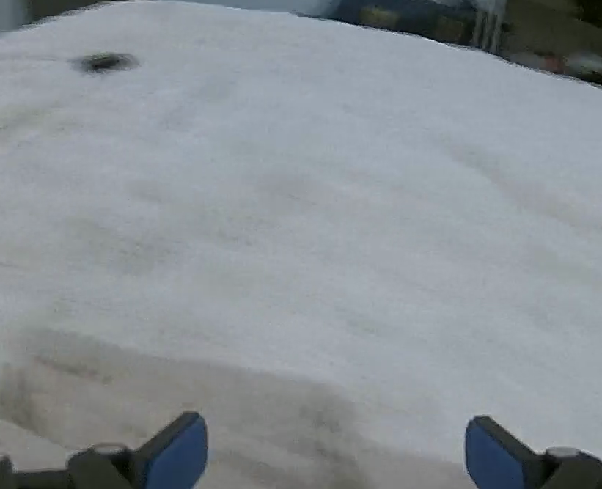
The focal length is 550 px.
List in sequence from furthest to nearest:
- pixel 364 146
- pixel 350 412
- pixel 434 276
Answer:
1. pixel 364 146
2. pixel 434 276
3. pixel 350 412

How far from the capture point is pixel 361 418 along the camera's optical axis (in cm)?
30.1

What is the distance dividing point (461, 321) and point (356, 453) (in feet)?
0.46

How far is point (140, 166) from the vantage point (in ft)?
1.74

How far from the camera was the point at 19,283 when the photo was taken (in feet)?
1.25

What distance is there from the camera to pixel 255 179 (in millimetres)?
523

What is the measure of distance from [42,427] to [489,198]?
17.67 inches

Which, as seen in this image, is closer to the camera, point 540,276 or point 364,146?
point 540,276

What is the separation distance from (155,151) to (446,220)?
303 mm

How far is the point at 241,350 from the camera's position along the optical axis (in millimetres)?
341

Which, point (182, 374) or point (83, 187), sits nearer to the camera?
point (182, 374)

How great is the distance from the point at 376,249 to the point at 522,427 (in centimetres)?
19.0

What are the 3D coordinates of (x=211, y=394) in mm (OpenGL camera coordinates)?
(-53, -86, -308)

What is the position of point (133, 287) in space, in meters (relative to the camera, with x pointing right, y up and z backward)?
(-0.122, -0.029, -0.383)

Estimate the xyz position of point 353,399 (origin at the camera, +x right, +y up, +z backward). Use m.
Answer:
(0.030, -0.091, -0.313)

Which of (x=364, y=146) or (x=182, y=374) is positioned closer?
(x=182, y=374)

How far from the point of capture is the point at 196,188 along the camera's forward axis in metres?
0.50

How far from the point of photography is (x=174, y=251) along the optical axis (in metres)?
0.42

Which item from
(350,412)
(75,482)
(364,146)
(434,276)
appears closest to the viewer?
(75,482)

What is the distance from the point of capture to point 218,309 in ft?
1.22

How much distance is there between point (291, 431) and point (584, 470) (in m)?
0.23

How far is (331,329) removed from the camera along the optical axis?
1.187 ft
